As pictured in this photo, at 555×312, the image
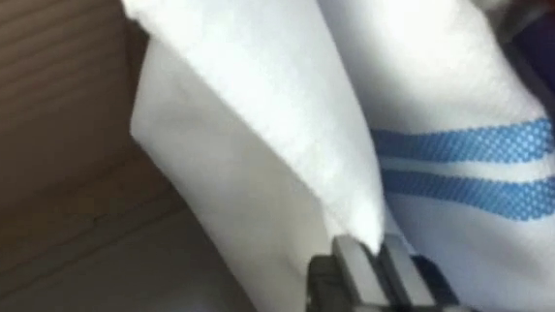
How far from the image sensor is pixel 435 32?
0.163 meters

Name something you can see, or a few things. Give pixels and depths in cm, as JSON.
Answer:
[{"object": "pale tea towel", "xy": [243, 41], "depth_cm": 15.4}]

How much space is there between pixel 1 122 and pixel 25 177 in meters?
0.052

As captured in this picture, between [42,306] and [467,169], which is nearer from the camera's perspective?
[467,169]

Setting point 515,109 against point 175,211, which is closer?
point 515,109

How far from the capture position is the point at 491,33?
16.7cm

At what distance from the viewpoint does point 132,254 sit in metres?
0.401

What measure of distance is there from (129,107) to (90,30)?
67 millimetres

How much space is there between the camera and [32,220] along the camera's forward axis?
39.2 centimetres

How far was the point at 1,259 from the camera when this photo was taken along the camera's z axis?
15.29 inches

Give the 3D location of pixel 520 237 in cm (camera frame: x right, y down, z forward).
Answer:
(5.9, 2.0, 17.5)

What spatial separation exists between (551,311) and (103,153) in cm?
27.0

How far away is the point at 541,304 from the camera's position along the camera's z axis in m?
0.179

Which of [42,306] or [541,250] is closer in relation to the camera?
[541,250]

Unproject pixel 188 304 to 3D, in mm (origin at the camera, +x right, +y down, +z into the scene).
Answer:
(-50, 83, 390)

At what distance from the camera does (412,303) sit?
137mm

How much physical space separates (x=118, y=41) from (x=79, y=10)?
0.032m

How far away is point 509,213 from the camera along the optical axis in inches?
6.87
